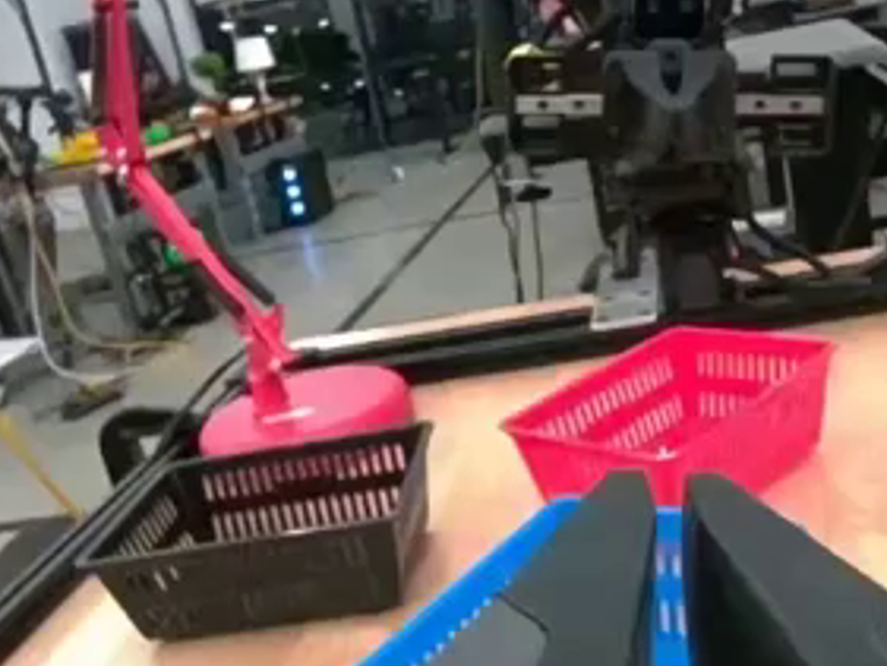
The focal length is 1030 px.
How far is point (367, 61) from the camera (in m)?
4.815
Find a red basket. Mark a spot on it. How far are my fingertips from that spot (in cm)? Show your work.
Where the fingertips would meet: at (658, 530), depth: about 11.0 cm
Red basket: at (686, 399), depth: about 61.7 cm
Forward = object depth - fingertip depth = 61.7 - 11.0 = 50.7 cm
Right of the fingertips: about 6.4 cm
Down from the fingertips: about 1.0 cm
Straight-line distance = sqrt(forward^2 + right^2 + down^2) = sqrt(50.7^2 + 6.4^2 + 1.0^2) = 51.1 cm
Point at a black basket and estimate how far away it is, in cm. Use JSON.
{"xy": [263, 541], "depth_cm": 45.9}
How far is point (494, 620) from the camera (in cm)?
7.2
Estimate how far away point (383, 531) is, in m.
0.461
